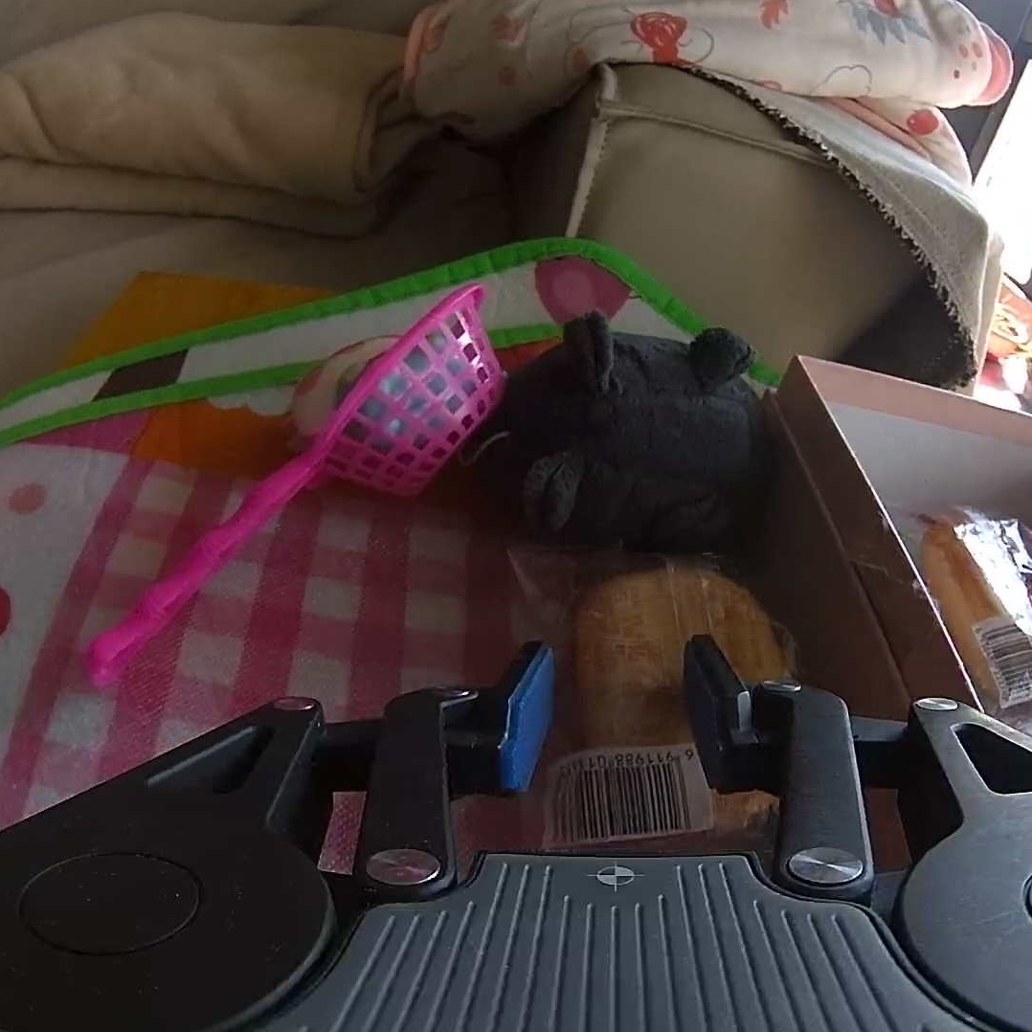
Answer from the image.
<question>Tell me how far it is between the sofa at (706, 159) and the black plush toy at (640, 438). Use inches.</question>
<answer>About 7.3 in.</answer>
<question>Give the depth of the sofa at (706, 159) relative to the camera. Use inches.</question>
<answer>About 12.2 in.</answer>
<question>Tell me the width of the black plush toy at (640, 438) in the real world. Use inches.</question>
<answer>About 3.4 in.</answer>
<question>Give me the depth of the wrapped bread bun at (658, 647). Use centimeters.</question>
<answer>About 16.5 cm.</answer>
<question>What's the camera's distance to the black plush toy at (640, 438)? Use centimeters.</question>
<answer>About 19.6 cm.</answer>
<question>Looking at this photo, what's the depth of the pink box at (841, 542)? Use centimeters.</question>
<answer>About 19.5 cm.</answer>
